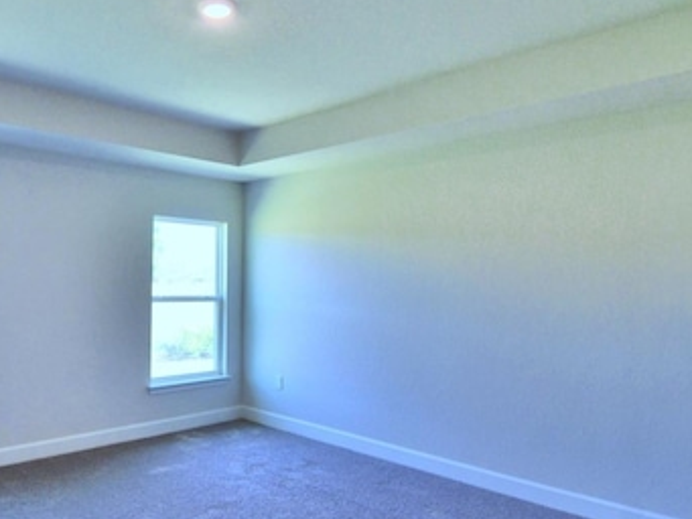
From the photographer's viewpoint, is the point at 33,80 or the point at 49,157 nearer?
the point at 33,80

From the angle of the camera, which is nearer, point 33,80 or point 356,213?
point 33,80

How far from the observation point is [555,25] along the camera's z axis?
3020 millimetres

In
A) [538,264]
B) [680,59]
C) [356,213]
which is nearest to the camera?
[680,59]

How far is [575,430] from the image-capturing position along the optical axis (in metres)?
3.79

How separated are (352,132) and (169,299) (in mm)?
2144

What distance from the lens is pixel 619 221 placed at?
3682mm

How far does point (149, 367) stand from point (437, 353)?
2.28 meters

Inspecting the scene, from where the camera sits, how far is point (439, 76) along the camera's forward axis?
3.65 meters

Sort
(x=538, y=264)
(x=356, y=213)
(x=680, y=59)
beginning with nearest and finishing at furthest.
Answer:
(x=680, y=59), (x=538, y=264), (x=356, y=213)

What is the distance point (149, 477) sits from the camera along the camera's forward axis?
3754mm

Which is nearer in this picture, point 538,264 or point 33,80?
point 33,80

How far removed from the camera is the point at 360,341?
15.5 ft

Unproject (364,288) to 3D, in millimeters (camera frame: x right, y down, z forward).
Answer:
(108, 229, 4726)

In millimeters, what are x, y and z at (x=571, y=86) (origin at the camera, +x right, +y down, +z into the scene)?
(1065, -849, 3258)

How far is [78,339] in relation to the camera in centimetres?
426

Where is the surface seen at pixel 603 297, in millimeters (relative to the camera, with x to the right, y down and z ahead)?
(1393, 215, 3728)

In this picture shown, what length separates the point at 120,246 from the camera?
4.56 meters

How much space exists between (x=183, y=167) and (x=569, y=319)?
116 inches

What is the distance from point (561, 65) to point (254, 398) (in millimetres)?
3666

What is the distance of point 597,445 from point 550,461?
288 millimetres

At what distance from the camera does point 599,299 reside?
3743 millimetres

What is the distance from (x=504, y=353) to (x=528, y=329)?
0.22 meters
